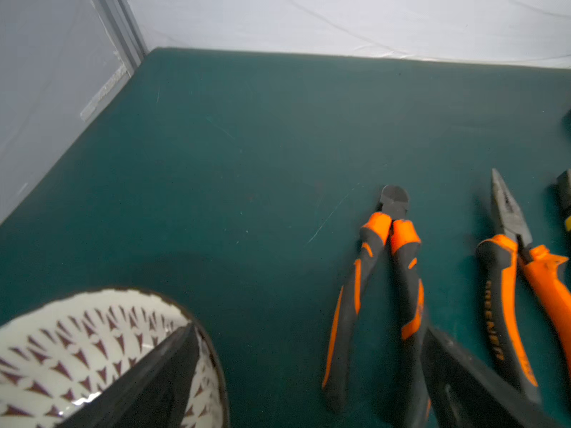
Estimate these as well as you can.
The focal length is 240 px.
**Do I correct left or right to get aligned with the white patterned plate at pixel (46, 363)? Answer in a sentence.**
In the photo, the white patterned plate at pixel (46, 363) is found to the left of the gripper.

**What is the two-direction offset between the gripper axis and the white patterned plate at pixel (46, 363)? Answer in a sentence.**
To line the gripper up with the white patterned plate at pixel (46, 363) in its own frame, it should move 0.121 metres to the left and 0.022 metres down.

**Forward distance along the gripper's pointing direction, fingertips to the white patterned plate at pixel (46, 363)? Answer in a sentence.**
The forward offset of the white patterned plate at pixel (46, 363) from the gripper's fingertips along the gripper's pointing direction is 0.005 metres.

